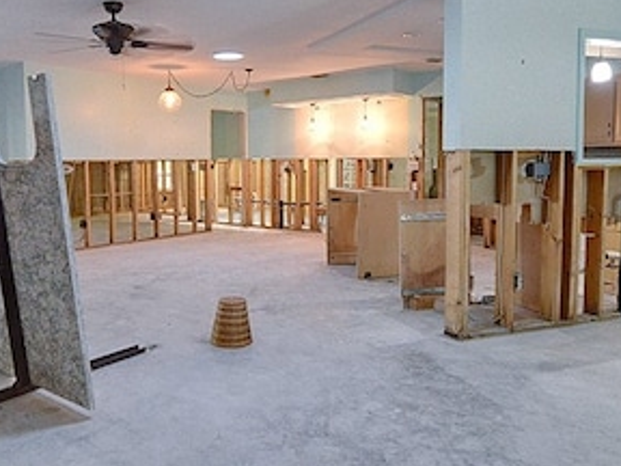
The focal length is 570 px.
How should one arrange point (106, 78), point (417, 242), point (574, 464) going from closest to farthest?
point (574, 464) < point (417, 242) < point (106, 78)

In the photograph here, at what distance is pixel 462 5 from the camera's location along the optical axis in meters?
3.62

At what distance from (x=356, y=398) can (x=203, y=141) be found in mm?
7091

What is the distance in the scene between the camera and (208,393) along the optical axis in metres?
2.94

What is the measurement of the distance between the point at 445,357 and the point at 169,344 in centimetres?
175

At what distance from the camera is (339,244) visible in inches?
264

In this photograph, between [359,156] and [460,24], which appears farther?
[359,156]

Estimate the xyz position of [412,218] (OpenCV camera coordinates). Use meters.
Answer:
(0.82, -0.13, 4.81)

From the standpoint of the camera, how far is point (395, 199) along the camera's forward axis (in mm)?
5985

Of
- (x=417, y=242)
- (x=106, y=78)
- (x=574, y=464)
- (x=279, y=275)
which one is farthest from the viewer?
(x=106, y=78)

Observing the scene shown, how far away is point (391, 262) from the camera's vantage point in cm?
603

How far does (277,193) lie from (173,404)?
7231mm

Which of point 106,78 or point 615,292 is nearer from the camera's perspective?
point 615,292

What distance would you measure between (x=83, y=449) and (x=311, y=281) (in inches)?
139

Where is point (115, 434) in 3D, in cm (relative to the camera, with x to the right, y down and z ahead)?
(-87, 88, 249)

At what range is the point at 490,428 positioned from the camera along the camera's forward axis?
267 cm

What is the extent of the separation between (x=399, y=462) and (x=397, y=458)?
3 centimetres

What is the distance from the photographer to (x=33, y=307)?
2694mm

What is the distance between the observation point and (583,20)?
159 inches

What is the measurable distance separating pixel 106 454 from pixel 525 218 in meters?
3.35

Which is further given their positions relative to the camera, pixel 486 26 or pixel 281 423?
pixel 486 26

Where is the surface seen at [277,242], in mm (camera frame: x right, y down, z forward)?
(-528, 125, 8296)

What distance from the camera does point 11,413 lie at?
2.68 meters
